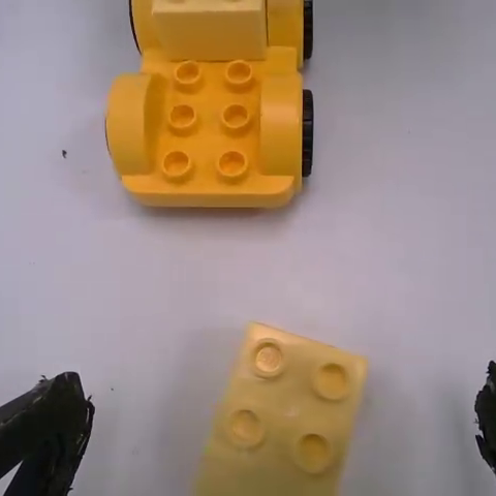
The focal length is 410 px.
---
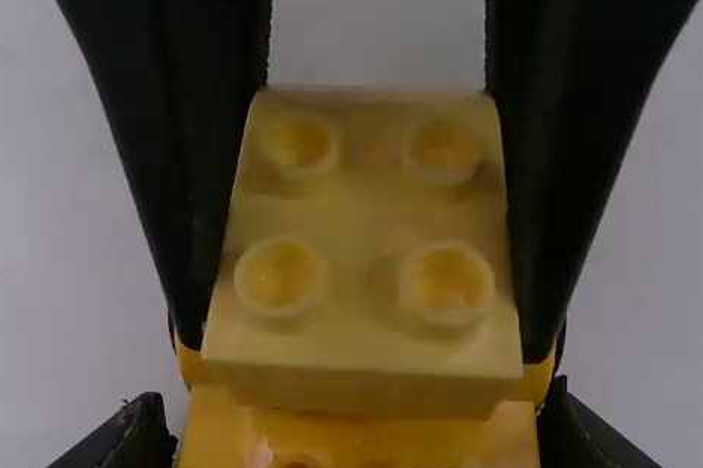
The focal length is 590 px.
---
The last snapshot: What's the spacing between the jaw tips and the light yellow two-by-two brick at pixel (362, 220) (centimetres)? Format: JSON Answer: {"answer_cm": 4.3}
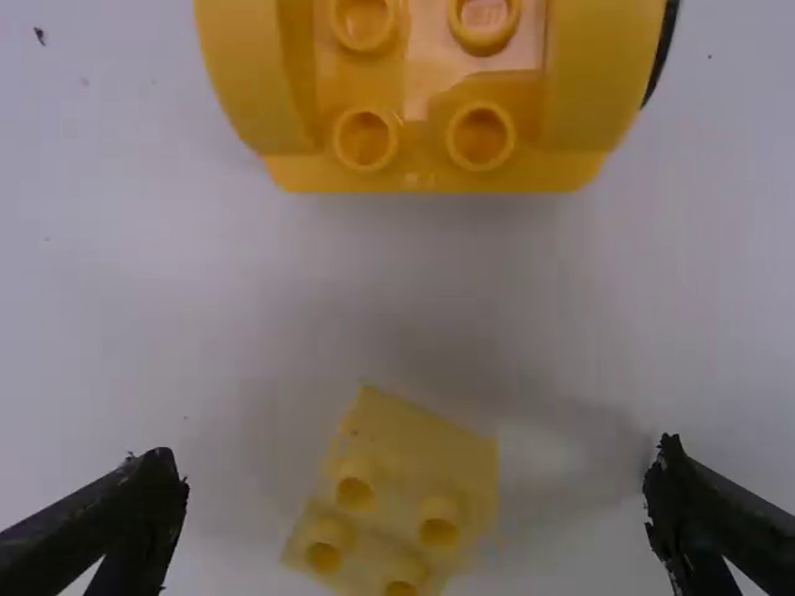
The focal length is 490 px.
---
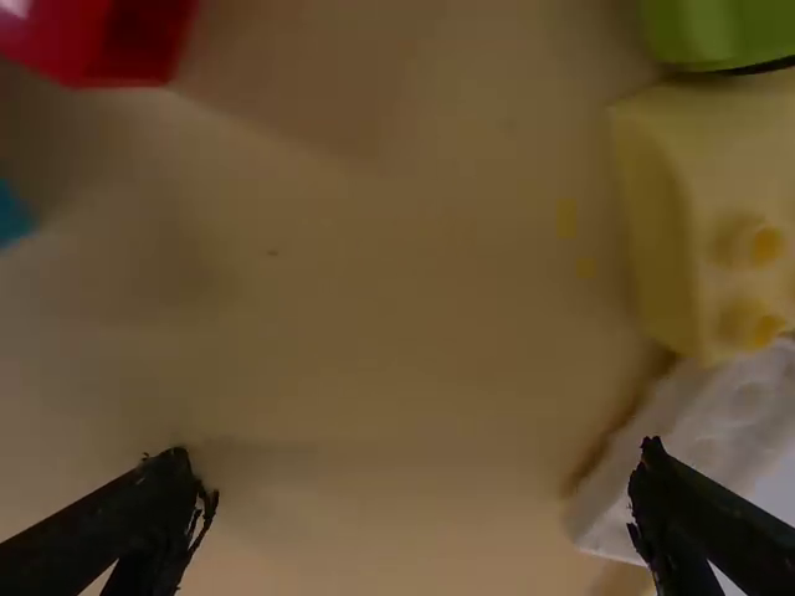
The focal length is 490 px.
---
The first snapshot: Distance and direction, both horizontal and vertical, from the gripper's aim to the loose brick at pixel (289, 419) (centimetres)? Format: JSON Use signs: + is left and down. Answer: {"left_cm": -0.2, "down_cm": 0.6}
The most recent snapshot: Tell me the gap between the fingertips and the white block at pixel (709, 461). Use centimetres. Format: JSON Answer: {"answer_cm": 7.2}
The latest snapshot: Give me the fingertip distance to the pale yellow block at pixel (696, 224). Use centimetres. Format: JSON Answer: {"answer_cm": 6.8}
